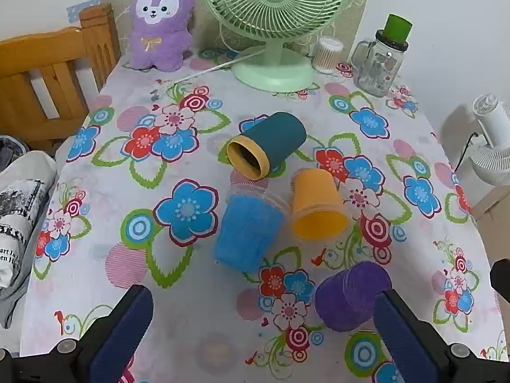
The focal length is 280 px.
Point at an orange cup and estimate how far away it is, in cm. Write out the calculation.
Position in the image: (317, 185)
Edges: (300, 172), (327, 239)
Size in pixels = √((327 - 300)² + (239 - 172)²) = 72 px
True size ≈ 9.1 cm
Depth = focal length · true size / size in pixels = 280 · 9.1 / 72 = 35.4 cm
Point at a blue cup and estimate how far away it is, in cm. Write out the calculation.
Position in the image: (252, 222)
Edges: (222, 217), (274, 240)
Size in pixels = √((274 - 222)² + (240 - 217)²) = 57 px
True size ≈ 6.1 cm
Depth = focal length · true size / size in pixels = 280 · 6.1 / 57 = 30.0 cm
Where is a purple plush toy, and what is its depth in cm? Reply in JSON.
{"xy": [162, 6], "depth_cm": 41.0}
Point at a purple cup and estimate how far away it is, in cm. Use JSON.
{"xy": [345, 297], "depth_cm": 24.3}
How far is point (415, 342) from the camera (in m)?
0.07
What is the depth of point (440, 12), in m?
0.47
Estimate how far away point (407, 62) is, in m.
0.61
